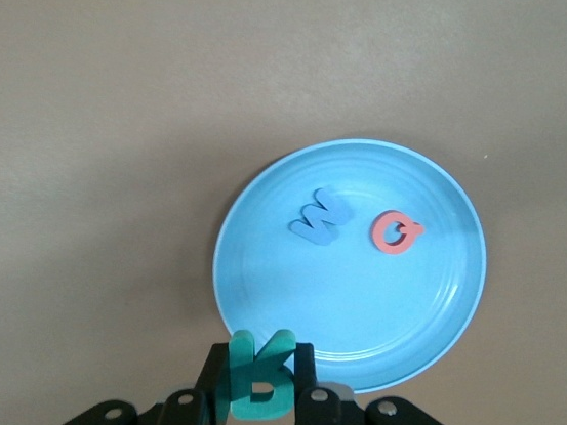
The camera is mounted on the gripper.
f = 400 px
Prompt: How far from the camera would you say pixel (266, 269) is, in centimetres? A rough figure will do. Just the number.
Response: 30

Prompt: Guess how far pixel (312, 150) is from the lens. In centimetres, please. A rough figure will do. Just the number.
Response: 26

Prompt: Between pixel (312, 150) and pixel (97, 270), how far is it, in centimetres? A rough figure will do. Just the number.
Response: 19

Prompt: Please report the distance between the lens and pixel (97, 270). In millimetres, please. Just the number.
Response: 308

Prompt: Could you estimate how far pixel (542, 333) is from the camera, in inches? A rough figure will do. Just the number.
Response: 13

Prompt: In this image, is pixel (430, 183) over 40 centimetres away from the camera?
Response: No.

